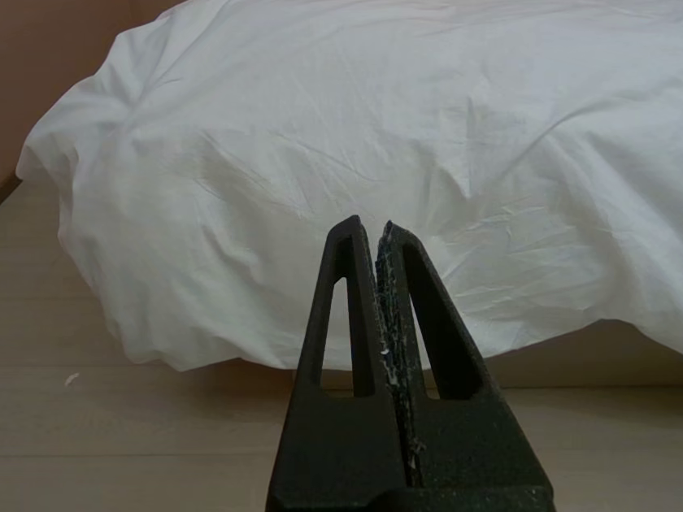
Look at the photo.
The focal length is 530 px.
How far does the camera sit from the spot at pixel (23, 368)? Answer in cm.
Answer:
99.0 cm
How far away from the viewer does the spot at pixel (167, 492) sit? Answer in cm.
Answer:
79.8 cm
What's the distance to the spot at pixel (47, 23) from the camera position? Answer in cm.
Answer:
174.3 cm
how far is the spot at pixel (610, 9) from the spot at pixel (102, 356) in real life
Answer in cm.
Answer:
102.7 cm
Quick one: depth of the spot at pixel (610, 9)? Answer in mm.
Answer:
700 mm
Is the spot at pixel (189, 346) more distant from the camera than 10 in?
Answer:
Yes
